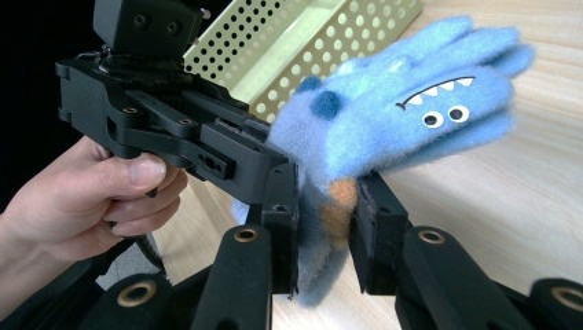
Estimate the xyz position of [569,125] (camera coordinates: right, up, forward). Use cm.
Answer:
(17.5, 2.4, 18.6)

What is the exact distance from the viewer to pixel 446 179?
213mm

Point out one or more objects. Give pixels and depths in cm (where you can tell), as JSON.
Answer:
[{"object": "basket", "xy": [289, 47]}, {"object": "glove", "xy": [413, 109], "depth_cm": 8.4}]

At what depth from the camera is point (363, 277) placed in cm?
7.8

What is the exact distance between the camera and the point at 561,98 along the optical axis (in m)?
0.20

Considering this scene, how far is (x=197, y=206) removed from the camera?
14.16 inches

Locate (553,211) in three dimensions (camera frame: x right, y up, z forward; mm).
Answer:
(151, -27, 171)

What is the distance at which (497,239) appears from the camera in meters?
0.18

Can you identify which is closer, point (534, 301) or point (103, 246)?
point (534, 301)

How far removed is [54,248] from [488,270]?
0.27m

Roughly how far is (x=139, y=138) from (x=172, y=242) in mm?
263

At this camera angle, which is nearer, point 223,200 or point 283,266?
point 283,266

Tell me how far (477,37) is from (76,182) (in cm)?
18.6

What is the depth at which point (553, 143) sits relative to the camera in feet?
0.61

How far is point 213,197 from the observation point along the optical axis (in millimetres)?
350

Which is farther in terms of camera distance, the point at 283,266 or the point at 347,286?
the point at 347,286

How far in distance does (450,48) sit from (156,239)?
37.8 centimetres

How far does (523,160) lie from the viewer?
0.628 ft
